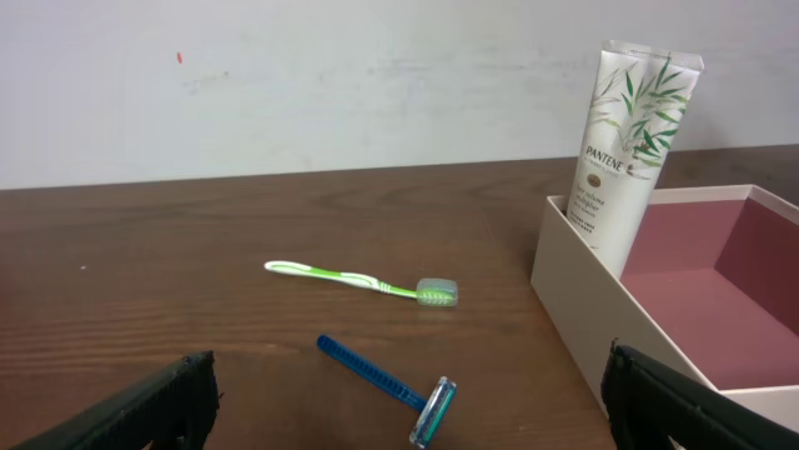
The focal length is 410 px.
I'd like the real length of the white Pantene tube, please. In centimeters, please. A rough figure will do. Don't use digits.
Thirteen centimetres.
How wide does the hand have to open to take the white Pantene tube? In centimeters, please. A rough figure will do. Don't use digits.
Five centimetres.
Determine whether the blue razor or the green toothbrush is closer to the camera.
The blue razor.
